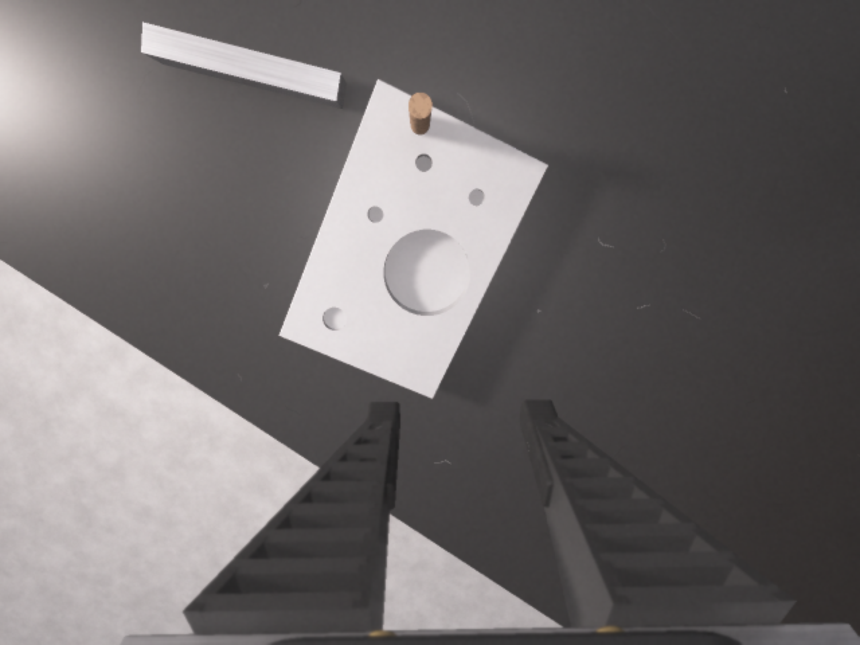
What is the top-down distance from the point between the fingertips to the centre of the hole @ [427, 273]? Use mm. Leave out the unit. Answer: 25
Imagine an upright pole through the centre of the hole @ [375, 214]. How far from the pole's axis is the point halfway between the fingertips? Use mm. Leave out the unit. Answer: 66
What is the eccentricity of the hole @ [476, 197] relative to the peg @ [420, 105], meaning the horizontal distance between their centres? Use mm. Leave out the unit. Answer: 47
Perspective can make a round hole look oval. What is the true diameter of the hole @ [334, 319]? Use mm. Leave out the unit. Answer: 14
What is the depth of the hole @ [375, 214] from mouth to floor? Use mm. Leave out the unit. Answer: 5
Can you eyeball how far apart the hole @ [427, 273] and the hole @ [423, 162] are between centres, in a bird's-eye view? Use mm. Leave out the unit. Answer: 58
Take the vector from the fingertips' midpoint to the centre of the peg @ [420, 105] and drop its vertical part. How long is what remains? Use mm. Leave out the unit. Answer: 101
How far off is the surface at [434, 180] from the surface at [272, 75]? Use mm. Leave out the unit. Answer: 95
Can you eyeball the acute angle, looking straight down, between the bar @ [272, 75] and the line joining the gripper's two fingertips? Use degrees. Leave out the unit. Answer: 13
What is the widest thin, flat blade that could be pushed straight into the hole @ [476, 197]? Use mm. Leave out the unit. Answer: 9
